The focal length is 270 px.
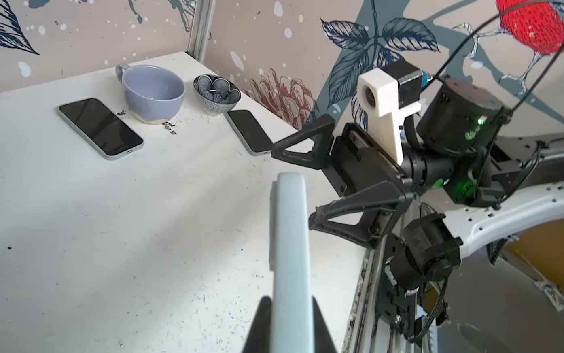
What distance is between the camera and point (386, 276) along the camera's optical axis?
53.3 centimetres

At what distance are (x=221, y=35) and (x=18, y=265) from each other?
706 mm

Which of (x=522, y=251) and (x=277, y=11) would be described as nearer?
(x=277, y=11)

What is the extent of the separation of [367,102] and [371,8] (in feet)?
1.58

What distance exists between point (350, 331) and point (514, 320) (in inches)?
16.34

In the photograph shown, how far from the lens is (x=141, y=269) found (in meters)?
0.39

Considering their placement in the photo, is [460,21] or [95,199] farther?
[460,21]

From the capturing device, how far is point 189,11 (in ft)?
2.53

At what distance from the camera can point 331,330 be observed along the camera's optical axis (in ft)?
1.44

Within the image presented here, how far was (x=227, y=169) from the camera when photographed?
577mm

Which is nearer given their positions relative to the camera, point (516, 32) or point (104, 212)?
point (104, 212)

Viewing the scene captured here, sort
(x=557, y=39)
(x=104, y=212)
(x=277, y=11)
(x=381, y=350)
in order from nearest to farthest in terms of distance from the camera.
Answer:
1. (x=104, y=212)
2. (x=381, y=350)
3. (x=557, y=39)
4. (x=277, y=11)

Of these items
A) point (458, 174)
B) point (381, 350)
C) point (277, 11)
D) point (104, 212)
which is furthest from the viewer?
point (277, 11)

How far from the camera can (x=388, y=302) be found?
19.72 inches

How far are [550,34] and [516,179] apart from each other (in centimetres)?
38.8

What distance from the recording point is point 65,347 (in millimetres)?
312

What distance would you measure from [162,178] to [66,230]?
153 mm

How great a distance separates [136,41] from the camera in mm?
681

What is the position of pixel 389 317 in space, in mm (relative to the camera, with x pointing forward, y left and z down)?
(482, -182, 222)

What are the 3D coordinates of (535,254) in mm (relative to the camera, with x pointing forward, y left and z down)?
(770, -708, 201)

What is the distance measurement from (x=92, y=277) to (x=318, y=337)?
38.8cm

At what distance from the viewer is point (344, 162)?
31.0cm

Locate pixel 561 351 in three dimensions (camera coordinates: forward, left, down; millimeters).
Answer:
(601, -594, 344)
